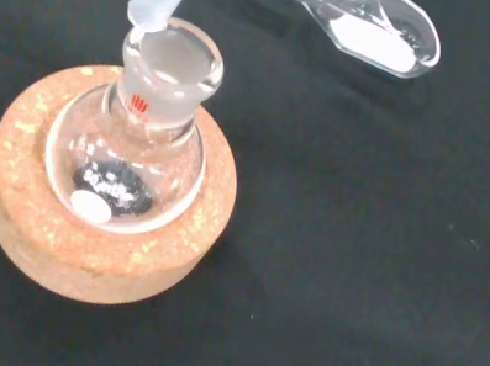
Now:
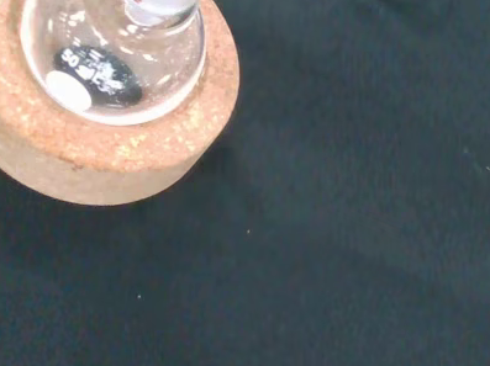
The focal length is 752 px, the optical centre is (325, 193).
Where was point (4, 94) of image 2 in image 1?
[32, 216]
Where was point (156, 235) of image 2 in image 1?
[168, 327]
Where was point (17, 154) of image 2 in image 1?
[45, 266]
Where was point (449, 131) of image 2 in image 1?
[434, 209]
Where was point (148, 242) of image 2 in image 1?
[162, 333]
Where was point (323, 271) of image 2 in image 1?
[323, 349]
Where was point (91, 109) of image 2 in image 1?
[110, 221]
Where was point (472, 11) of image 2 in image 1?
[449, 97]
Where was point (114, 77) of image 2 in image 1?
[128, 190]
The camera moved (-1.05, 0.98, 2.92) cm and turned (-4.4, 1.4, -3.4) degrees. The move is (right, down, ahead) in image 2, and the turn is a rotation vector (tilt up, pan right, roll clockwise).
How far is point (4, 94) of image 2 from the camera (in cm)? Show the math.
Match in image 1: (32, 216)
Lens distortion: small
Corrected for the turn = (32, 216) rotated by (4.4, -1.4, 3.4) degrees = (11, 140)
Shift in y = 140 - 94 = 46 px
Pixels from centre = 140 - 193 = -53 px
Depth = (focal length * move down - pixels from centre * move ahead) / shift = (752 * 0.98 - (-53) * 2.92) / 46 = (736.96 - (-154.76)) / 46 = 891.72 / 46 = 19.4 cm
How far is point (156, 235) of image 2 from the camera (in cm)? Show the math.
Match in image 1: (168, 327)
Lens distortion: small
Corrected for the turn = (168, 327) rotated by (4.4, -1.4, 3.4) degrees = (144, 259)
Shift in y = 259 - 235 = 24 px
Pixels from centre = 259 - 193 = 66 px
Depth = (focal length * move down - pixels from centre * move ahead) / shift = (752 * 0.98 - 66 * 2.92) / 24 = (736.96 - 192.72) / 24 = 544.24 / 24 = 22.7 cm
